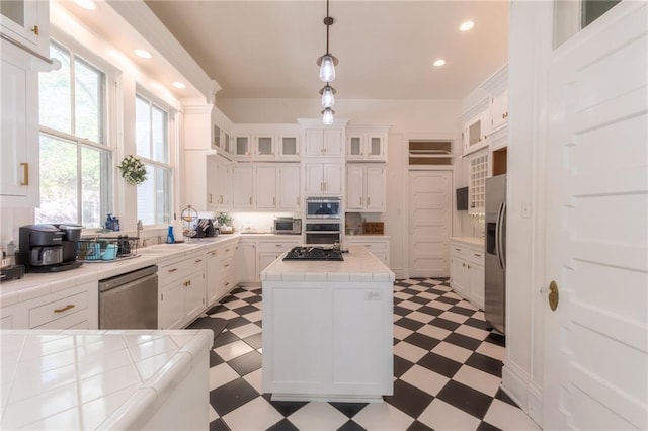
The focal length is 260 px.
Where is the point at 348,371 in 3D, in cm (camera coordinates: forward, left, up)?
(174, -17, -106)

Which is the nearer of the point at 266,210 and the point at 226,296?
the point at 226,296

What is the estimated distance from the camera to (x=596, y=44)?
3.85 ft

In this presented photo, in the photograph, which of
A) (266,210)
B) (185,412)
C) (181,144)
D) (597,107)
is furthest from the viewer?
(266,210)

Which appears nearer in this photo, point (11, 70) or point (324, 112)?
point (11, 70)

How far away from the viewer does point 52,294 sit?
1.42 meters

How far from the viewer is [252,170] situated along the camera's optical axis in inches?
188

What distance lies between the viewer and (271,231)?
501 cm

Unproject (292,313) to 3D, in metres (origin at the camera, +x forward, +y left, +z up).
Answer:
(1.74, 0.22, -0.67)

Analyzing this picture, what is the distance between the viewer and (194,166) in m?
3.89

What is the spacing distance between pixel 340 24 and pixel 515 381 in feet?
12.2

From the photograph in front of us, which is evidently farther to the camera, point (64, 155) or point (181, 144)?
point (181, 144)

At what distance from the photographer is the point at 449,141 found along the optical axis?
510 centimetres

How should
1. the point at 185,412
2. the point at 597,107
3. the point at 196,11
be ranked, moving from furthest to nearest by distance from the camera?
the point at 196,11 > the point at 597,107 > the point at 185,412

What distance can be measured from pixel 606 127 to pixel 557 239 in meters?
0.60

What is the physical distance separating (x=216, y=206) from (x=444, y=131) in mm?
4508

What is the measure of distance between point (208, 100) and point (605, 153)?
4215 millimetres

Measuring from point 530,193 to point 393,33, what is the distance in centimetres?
253

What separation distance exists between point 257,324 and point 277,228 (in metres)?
1.99

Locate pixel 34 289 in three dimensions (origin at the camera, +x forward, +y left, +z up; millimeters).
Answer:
(1326, 1498, -386)

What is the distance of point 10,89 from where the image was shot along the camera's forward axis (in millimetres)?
1336

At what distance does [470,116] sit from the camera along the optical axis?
408 cm

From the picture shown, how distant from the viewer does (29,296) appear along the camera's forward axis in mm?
1307
